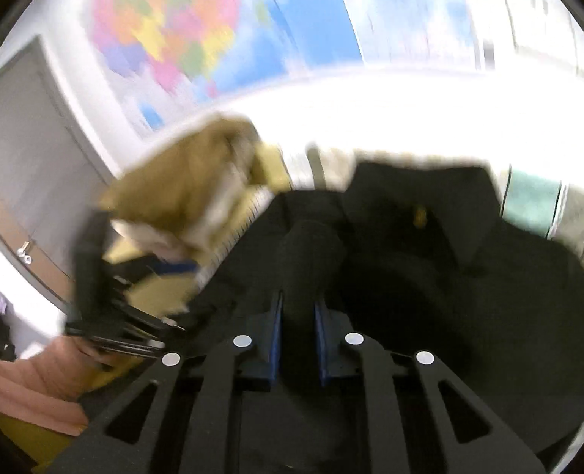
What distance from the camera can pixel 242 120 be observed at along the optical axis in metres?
0.366

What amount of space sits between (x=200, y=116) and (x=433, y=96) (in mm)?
443

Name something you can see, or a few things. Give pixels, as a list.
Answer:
- black coat (427, 265)

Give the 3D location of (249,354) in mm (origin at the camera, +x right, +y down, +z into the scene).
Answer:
(-15, 40, 73)

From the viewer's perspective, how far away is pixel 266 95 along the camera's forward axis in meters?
0.313

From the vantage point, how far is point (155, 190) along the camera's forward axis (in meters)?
0.304

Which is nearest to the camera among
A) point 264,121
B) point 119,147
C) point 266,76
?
point 266,76

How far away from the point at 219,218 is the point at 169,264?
0.366 feet

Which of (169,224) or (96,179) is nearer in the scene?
(169,224)

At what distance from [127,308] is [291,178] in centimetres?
32.7

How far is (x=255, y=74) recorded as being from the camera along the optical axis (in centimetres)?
29.0

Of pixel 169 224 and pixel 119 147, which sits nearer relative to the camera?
pixel 169 224

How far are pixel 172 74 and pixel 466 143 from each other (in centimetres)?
54.9

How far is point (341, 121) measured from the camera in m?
0.280

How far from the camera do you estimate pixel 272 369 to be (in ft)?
0.222

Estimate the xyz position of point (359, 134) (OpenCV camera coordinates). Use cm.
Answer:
(8.8, -13.4, 27.8)

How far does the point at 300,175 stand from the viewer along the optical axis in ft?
1.296

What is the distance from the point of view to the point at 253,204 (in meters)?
0.364
